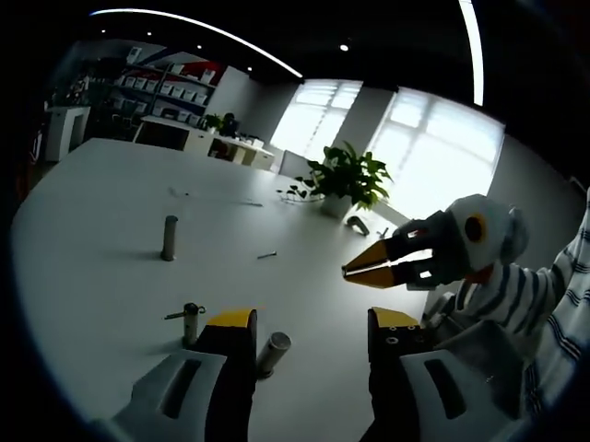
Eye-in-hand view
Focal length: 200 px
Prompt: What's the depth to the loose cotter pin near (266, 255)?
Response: 0.374 m.

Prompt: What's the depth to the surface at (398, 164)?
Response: 2.385 m.

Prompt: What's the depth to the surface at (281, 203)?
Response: 0.733 m.

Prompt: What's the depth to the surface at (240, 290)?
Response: 0.258 m.

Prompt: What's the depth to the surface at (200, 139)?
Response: 2.279 m.

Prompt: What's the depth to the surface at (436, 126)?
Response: 2.008 m.

